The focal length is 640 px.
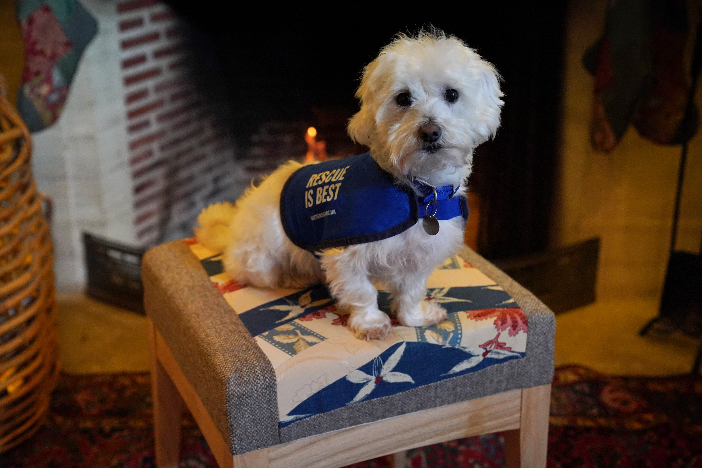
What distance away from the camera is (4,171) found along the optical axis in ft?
4.06

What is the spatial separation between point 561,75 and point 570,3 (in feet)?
0.65

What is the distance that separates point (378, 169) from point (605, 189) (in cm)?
127

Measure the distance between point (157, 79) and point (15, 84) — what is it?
0.41 meters

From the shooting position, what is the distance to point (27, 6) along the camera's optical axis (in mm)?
1668

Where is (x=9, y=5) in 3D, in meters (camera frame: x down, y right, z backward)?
(-0.64, -0.96, -1.81)

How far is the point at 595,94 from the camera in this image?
5.87 ft

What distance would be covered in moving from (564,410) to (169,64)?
5.13ft

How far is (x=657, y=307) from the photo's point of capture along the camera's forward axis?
1.99 meters

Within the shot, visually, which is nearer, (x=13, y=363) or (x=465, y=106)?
(x=465, y=106)

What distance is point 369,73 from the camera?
2.94ft

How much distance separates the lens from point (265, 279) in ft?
3.48

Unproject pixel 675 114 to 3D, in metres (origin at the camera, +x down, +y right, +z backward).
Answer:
(-0.32, 0.87, -1.73)

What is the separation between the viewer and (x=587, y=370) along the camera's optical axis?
1633 millimetres

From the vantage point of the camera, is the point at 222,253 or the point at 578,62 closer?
the point at 222,253

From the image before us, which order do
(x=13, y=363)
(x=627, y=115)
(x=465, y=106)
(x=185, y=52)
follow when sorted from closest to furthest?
(x=465, y=106)
(x=13, y=363)
(x=627, y=115)
(x=185, y=52)

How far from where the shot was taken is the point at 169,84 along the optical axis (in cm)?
211

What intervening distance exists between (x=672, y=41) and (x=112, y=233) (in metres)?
1.71

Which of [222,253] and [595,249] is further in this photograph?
[595,249]

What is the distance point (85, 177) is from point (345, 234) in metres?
1.30

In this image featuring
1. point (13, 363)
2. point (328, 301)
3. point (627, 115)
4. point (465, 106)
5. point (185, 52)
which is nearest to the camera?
point (465, 106)

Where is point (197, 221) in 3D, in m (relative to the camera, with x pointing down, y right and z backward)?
(-0.04, -0.48, -2.03)

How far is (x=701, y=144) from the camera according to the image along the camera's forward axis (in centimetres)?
183
